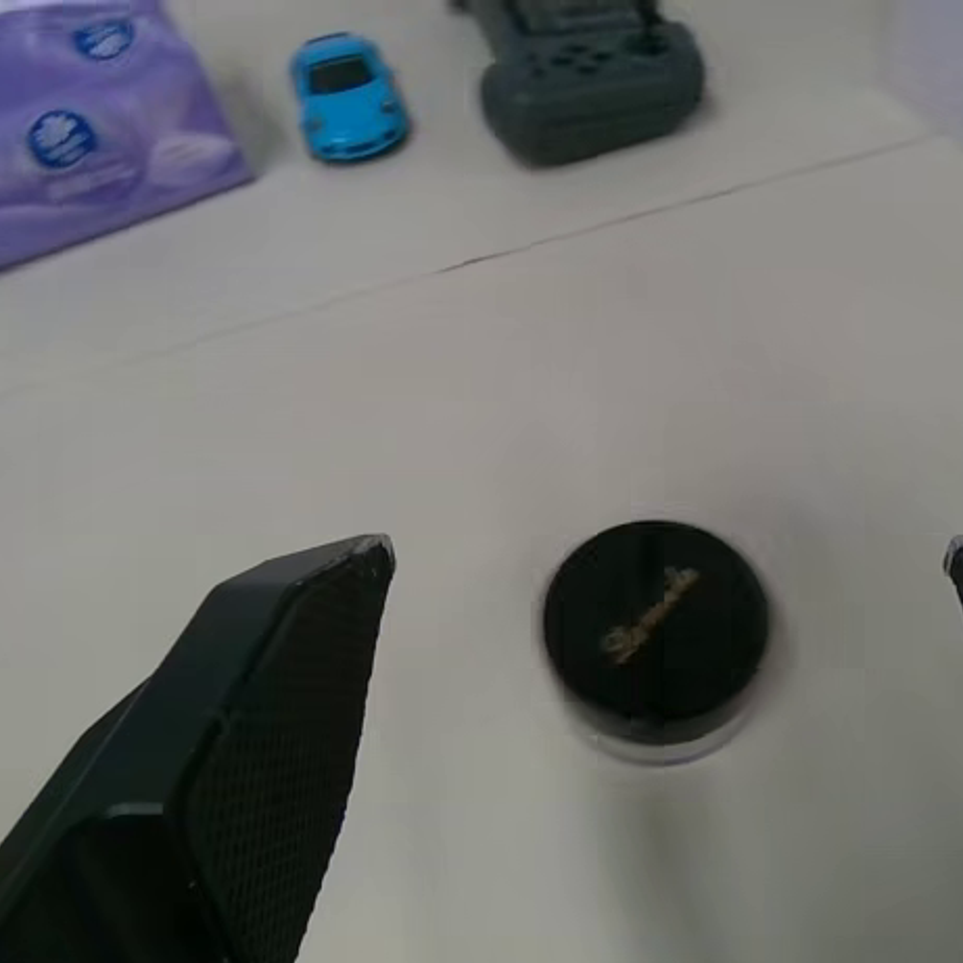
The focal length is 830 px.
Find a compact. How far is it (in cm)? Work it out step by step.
Pixel: (654, 617)
Edges: (655, 523), (655, 763)
Apparent size = 763 − 523 = 240 px
Physical size ≈ 5.2 cm
Distance from the camera = focal length × physical size ÷ apparent size = 830 × 5.2 ÷ 240 = 18.0 cm
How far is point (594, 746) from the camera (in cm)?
18.1
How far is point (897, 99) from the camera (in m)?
0.350
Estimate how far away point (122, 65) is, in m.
0.321
